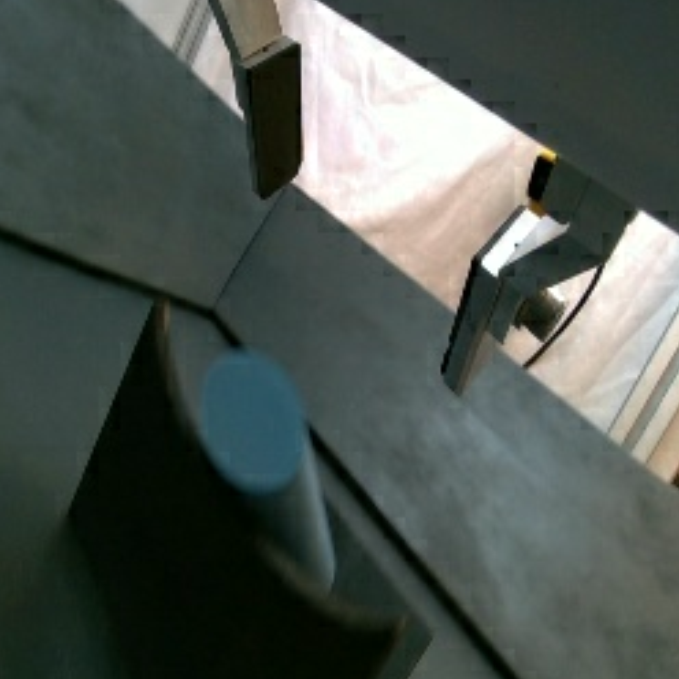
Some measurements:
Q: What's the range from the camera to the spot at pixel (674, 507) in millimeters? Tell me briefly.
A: Depth: 353 millimetres.
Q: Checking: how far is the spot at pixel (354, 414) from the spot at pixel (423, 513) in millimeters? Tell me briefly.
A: 89 millimetres
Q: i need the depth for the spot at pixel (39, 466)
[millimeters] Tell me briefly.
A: Looks like 174 millimetres.
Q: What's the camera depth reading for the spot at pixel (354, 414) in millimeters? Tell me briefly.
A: That's 388 millimetres.
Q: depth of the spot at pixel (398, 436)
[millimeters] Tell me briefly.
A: 377 millimetres or so.
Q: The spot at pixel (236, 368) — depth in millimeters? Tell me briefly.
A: Roughly 141 millimetres from the viewpoint.
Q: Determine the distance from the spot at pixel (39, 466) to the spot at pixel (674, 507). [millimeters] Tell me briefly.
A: 444 millimetres
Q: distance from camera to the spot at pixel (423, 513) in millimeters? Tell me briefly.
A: Roughly 339 millimetres from the viewpoint.
